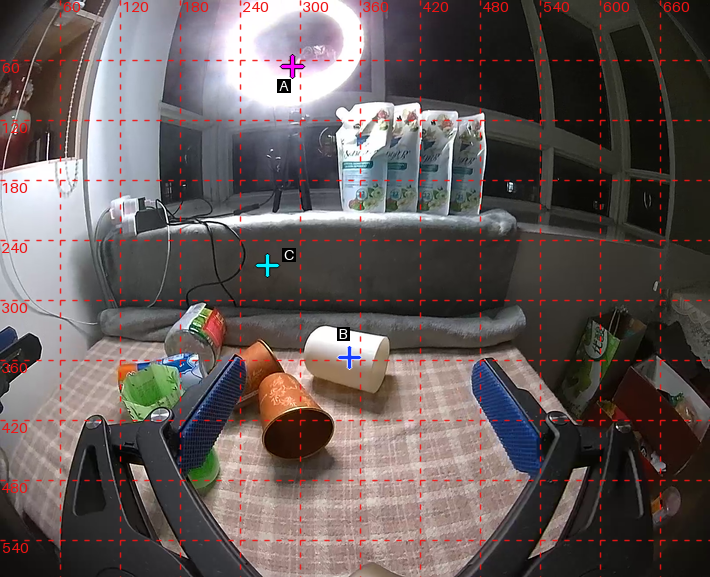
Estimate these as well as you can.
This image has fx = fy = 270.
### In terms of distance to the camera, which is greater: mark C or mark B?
Mark C.

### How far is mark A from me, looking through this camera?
400mm.

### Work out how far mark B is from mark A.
527mm.

